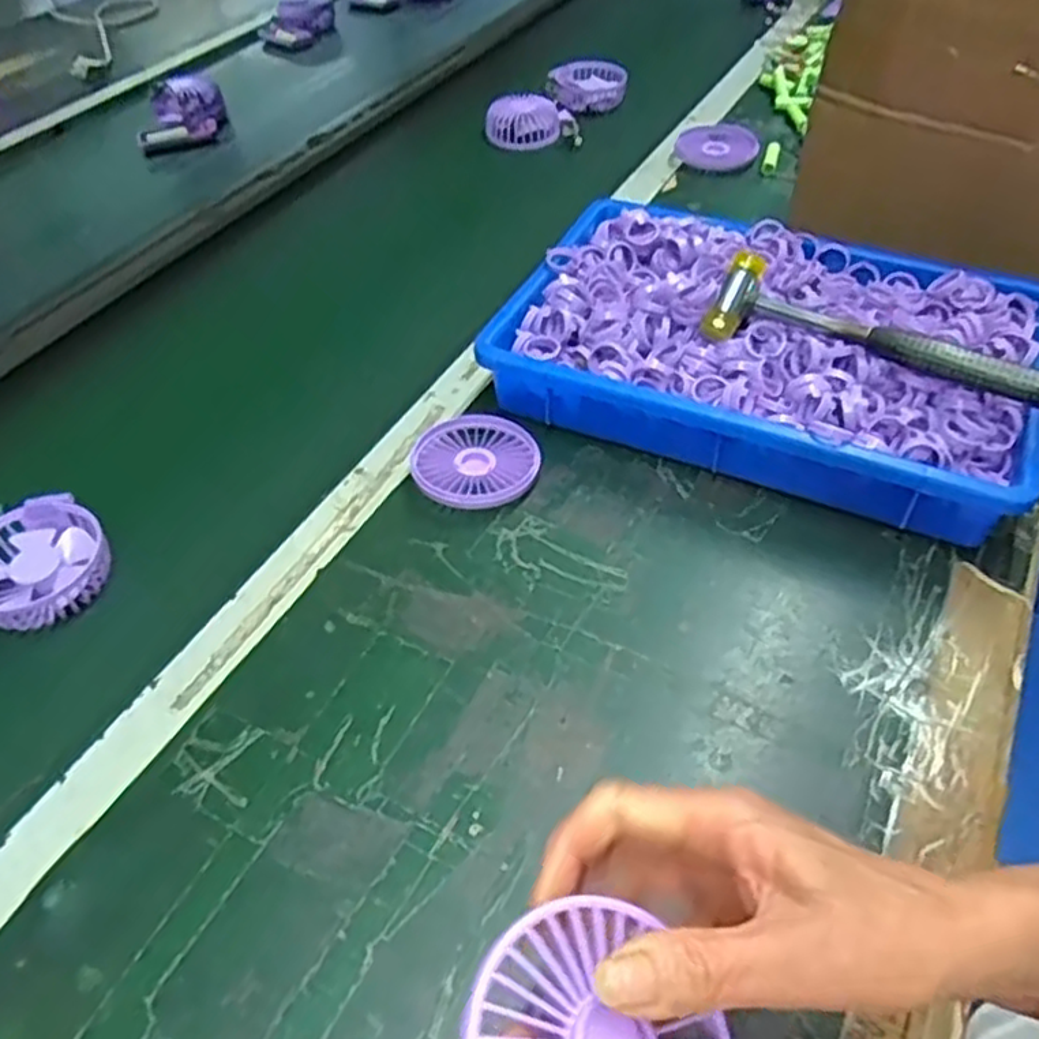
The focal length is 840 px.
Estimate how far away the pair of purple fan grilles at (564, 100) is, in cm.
103.8
